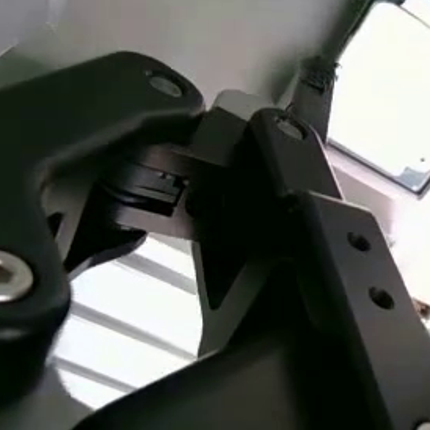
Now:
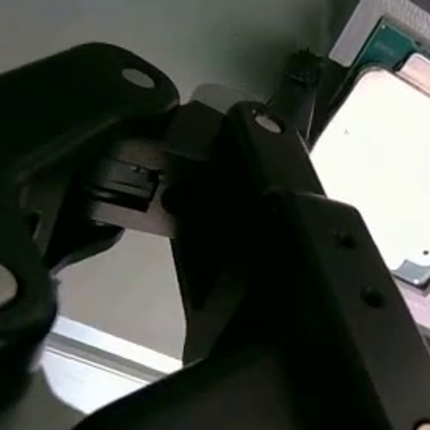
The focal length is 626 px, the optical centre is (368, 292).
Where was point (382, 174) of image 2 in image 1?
[386, 91]
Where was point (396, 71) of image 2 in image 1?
[400, 4]
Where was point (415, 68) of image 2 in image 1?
[414, 2]
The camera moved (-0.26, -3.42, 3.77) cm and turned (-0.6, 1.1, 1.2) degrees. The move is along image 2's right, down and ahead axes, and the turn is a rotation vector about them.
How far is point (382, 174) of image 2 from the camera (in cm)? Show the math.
Match in image 1: (386, 91)
Lens distortion: small
Corrected for the turn = (386, 91) rotated by (0.6, -1.1, -1.2) degrees = (370, 84)
Shift in y = 84 − 174 = -90 px
Pixels from centre = 84 − 292 = -208 px
Depth = (focal length × move down − pixels from centre × move ahead) ÷ shift = (626 × (-3.42) − (-208) × 3.77) ÷ (-90) = (-2140.92 − (-784.16)) ÷ (-90) = -1356.76 ÷ (-90) = 15.1 cm
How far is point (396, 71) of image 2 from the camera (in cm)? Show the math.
Match in image 1: (400, 4)
Lens distortion: small
Corrected for the turn = (400, 4) rotated by (0.6, -1.1, -1.2) degrees = (382, -4)
Shift in y = -4 − 71 = -75 px
Pixels from centre = -4 − 292 = -296 px
Depth = (focal length × move down − pixels from centre × move ahead) ÷ shift = (626 × (-3.42) − (-296) × 3.77) ÷ (-75) = (-2140.92 − (-1115.92)) ÷ (-75) = -1025 ÷ (-75) = 13.7 cm
